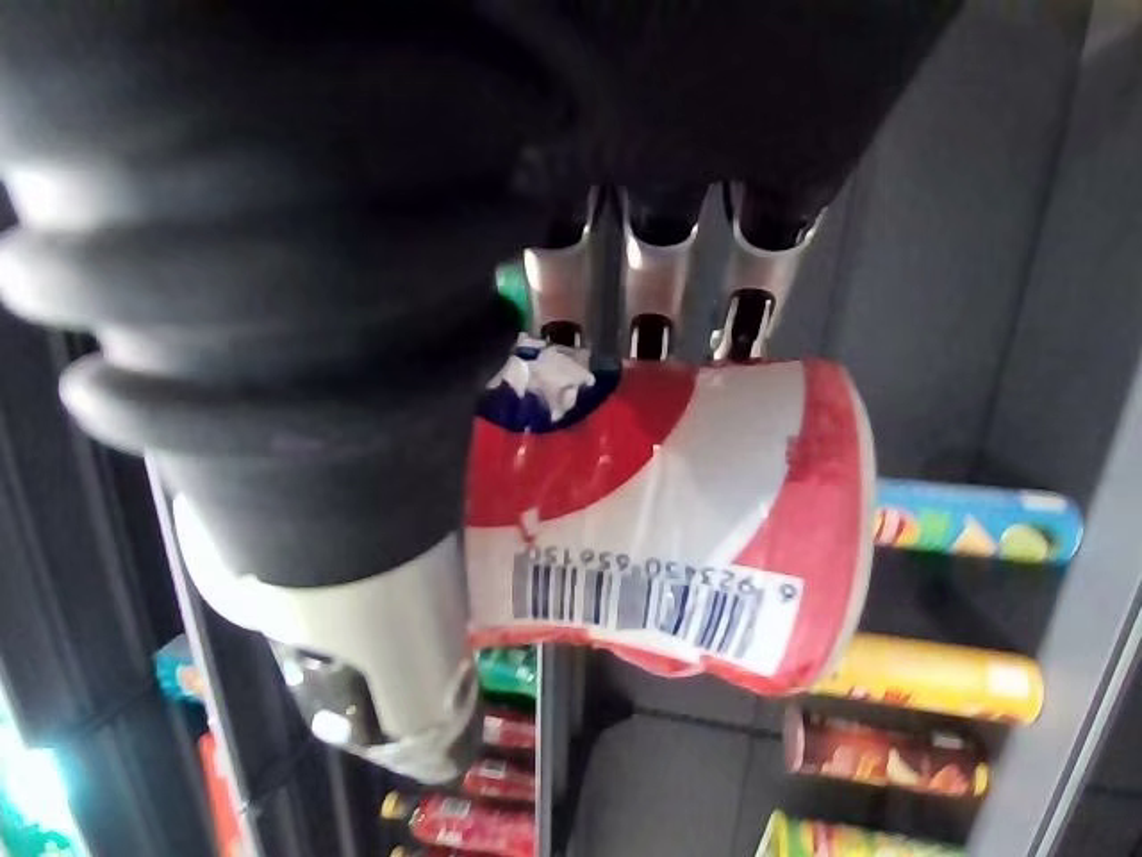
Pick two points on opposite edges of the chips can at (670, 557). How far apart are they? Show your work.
True span ~ 5.8 cm
Endpoints: (670, 363), (670, 677)
Span in pixels = 677 - 363 = 314 px
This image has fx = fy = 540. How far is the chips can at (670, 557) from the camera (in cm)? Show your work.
Distance from the camera = focal length * true span / span in pixels = 540 * 5.8 / 314 = 10.0 cm
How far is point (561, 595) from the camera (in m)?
0.10
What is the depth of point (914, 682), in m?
0.56
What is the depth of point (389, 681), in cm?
7.7
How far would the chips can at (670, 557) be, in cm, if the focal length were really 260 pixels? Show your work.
Distance from the camera = focal length * true span / span in pixels = 260 * 5.8 / 314 = 4.8 cm
